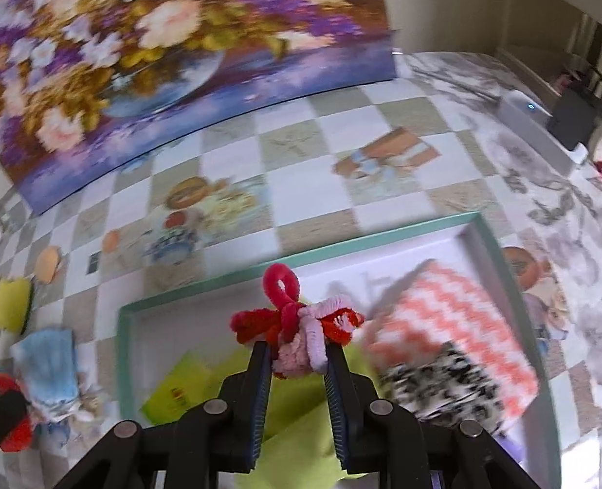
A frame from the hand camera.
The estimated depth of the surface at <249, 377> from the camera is 9.0 cm.
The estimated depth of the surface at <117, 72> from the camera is 26.2 cm.
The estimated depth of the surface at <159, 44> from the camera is 25.4 cm.
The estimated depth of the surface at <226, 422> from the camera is 6.9 cm.
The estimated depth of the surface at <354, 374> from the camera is 9.4 cm.
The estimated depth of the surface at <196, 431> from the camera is 6.2 cm.
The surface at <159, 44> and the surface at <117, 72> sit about 6.3 cm from each other.
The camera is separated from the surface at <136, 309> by 21.0 cm.
